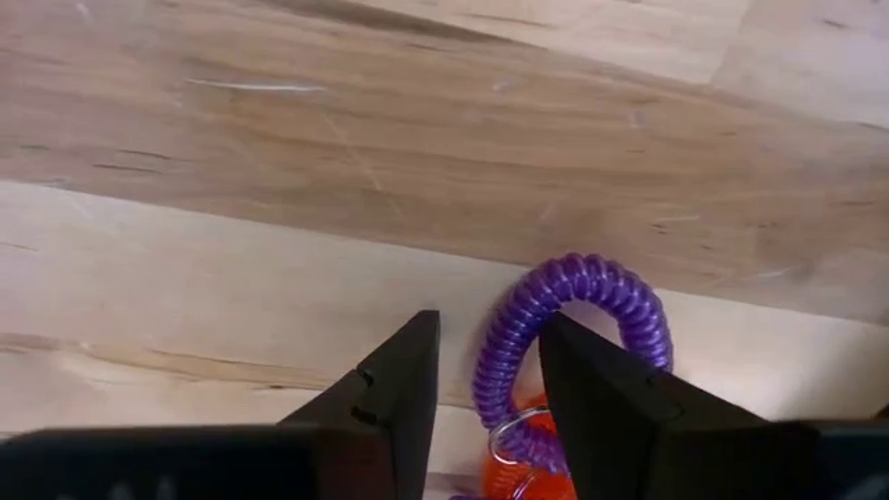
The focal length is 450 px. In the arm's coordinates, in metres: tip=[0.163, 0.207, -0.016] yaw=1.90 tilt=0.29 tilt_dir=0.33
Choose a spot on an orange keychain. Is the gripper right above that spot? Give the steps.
Orange keychain: pixel (500, 475)
Where the gripper would land: (491, 328)
Offset right in the picture ≈ 0.005 m
Offset up in the picture ≈ -0.059 m
Picture right, in the arm's axes = (cos(yaw), sin(yaw)) = (cos(1.90), sin(1.90)) = (-0.323, 0.946)
Picture up, in the arm's axes = (-sin(yaw), cos(yaw)) = (-0.946, -0.323)
Move = offset right × picture right + offset up × picture up = 0.005 × (-0.323, 0.946) + (-0.059) × (-0.946, -0.323) = (0.054, 0.024) m
Target = tip + move = (0.163, 0.207) + (0.054, 0.024) = (0.217, 0.231) m
Length of the move = √(0.054² + 0.024²) = 0.059 m
Lined up (within 0.02 m)? 0.059 ≥ 0.02, so no
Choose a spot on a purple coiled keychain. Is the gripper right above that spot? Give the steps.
Purple coiled keychain: pixel (584, 313)
Where the gripper would land: (491, 328)
Offset right in the picture ≈ 0.021 m
Offset up in the picture ≈ 0.006 m
Picture right, in the arm's axes = (cos(yaw), sin(yaw)) = (cos(1.90), sin(1.90)) = (-0.323, 0.946)
Picture up, in the arm's axes = (-sin(yaw), cos(yaw)) = (-0.946, -0.323)
Move = offset right × picture right + offset up × picture up = 0.021 × (-0.323, 0.946) + 0.006 × (-0.946, -0.323) = (-0.012, 0.018) m
Target = tip + move = (0.163, 0.207) + (-0.012, 0.018) = (0.151, 0.225) m
Length of the move = √((-0.012)² + 0.018²) = 0.022 m
Lined up (within 0.02 m)? 0.022 ≥ 0.02, so no
